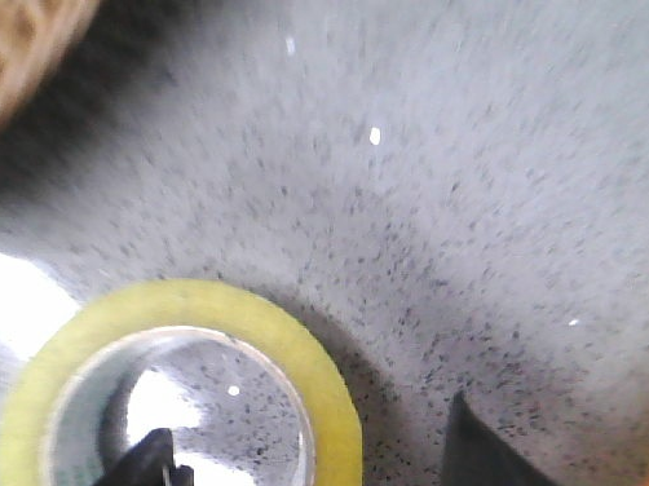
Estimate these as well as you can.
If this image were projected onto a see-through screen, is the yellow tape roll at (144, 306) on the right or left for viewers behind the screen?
right
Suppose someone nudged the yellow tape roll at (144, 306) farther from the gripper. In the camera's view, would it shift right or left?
left
